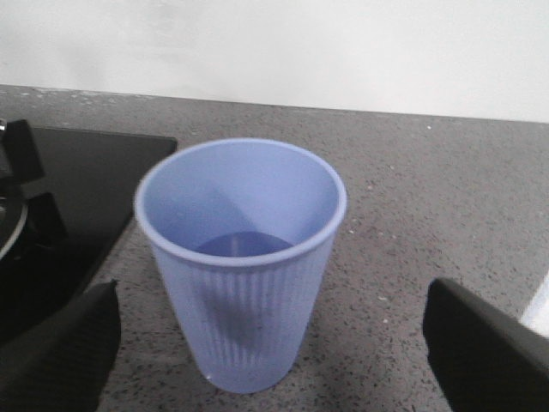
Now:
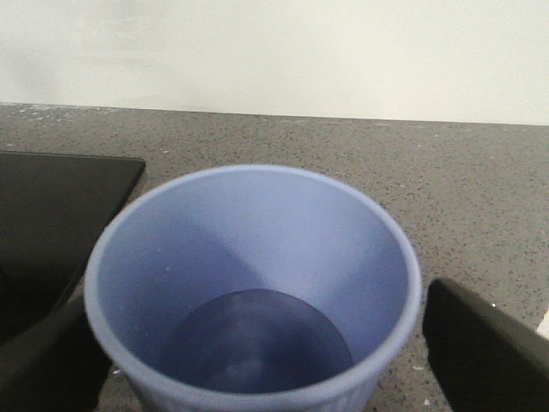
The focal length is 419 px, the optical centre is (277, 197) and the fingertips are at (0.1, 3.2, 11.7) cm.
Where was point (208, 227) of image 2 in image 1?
[218, 183]
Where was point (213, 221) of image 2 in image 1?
[222, 179]
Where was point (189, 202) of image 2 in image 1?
[206, 163]
